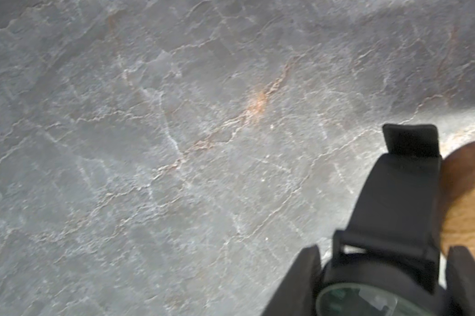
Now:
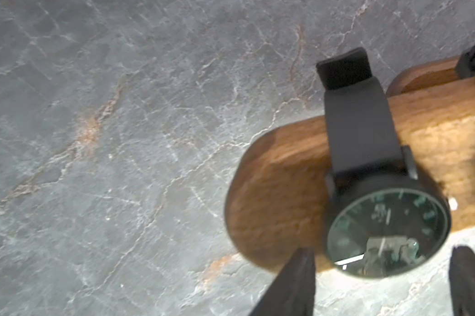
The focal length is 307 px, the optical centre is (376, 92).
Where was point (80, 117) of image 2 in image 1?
[252, 89]
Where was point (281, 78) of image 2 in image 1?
[429, 74]
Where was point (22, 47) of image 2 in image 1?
[215, 24]
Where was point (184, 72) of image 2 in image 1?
[343, 60]
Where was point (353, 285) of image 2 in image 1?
hidden
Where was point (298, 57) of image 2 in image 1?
[447, 56]
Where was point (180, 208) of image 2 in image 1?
[322, 181]
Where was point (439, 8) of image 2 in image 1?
out of view
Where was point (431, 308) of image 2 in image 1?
out of view
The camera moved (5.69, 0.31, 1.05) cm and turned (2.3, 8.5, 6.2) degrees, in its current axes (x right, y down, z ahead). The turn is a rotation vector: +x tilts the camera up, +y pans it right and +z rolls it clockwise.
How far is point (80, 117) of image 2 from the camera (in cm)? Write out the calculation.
Match in image 1: (252, 89)
Lens distortion: small
Without the rotation = (252, 89) rotated by (-2.3, -8.5, -6.2) degrees = (196, 119)
Shift in x = 196 - 80 = 116 px
Pixels from centre = 196 - 376 = -180 px
Depth = (focal length · move right - pixels from centre · move ahead) / shift = (307 · 5.69 - (-180) · 1.05) / 116 = (1746.83 - (-189)) / 116 = 1935.83 / 116 = 16.7 cm
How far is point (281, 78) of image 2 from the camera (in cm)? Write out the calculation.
Match in image 1: (429, 74)
Lens distortion: small
Without the rotation = (429, 74) rotated by (-2.3, -8.5, -6.2) degrees = (381, 83)
Shift in x = 381 - 281 = 100 px
Pixels from centre = 381 - 376 = 5 px
Depth = (focal length · move right - pixels from centre · move ahead) / shift = (307 · 5.69 - 5 · 1.05) / 100 = (1746.83 - 5.25) / 100 = 1741.58 / 100 = 17.4 cm
